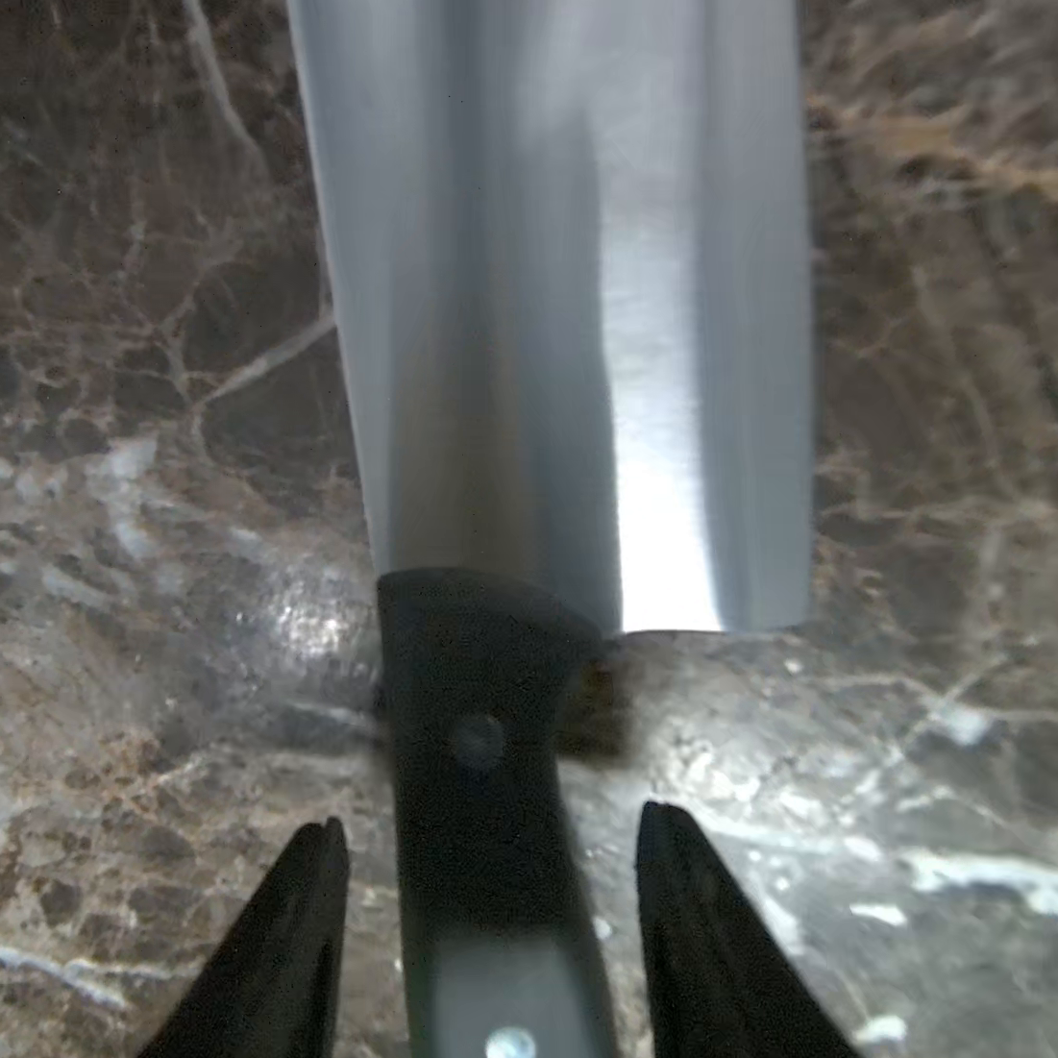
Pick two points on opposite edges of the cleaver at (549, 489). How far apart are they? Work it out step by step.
Physical span ≈ 6.8 cm
Edges: (365, 506), (811, 467)
Span in the image = √((811 − 365)² + (506 − 467)²) = 448 px
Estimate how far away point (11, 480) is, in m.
0.106
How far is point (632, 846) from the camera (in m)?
0.111
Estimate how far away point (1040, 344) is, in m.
0.091
